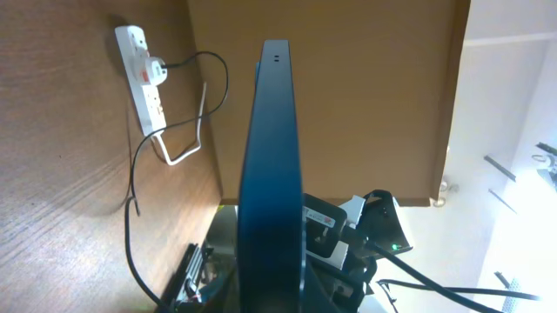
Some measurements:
Check whether the distance from the camera to the point at <131, 116> is below 80 centimeters. yes
Which one is farther, camera-wise: the point at <114, 118> or the point at <506, 63>? The point at <506, 63>, it's more distant.
Camera-to-point at <170, 161> range? Report lengths in centimetres. It's roughly 67.0 centimeters from the lens.
Order the point at <134, 25> and the point at <246, 43> by distance to the camera: which is closest? It looks like the point at <134, 25> is nearer.
Estimate the distance between the camera and the point at <206, 33>. Report lengths in centimetres. 87.7 centimeters from the camera.
